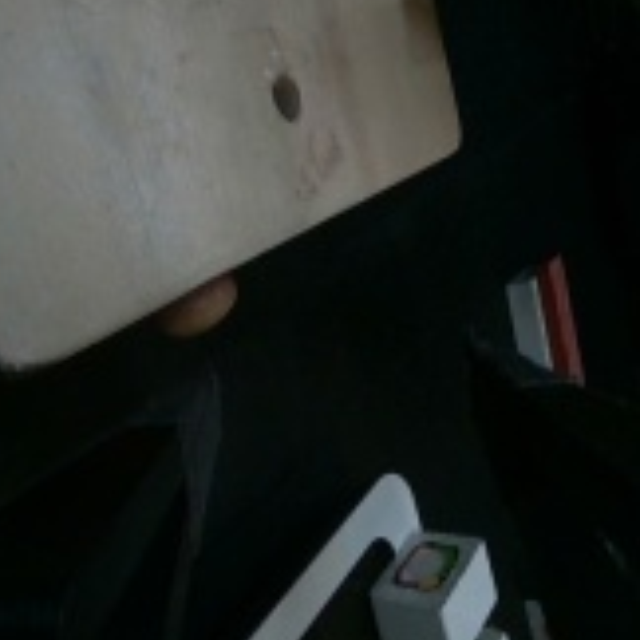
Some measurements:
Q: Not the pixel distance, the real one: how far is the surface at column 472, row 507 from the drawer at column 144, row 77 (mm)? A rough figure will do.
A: Somewhere around 314 millimeters.
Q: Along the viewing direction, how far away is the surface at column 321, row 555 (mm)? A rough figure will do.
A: Estimated at 235 millimeters.
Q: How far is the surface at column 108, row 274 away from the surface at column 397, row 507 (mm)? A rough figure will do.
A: Just about 192 millimeters.
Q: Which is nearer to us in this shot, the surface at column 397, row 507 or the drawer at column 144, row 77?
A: Closer: the drawer at column 144, row 77
